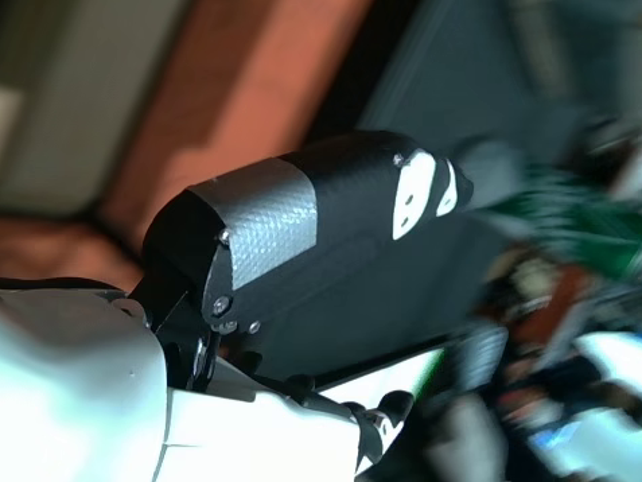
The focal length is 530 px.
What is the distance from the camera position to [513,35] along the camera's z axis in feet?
1.161

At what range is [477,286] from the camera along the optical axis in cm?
63.6

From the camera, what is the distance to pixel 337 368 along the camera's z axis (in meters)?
0.410

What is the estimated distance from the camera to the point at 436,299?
533 millimetres

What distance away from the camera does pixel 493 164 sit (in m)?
0.437

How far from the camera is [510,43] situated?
1.171ft

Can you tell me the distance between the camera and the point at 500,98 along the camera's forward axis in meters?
0.394

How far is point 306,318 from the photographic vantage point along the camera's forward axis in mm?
325

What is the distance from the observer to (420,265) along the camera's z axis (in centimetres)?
44.1
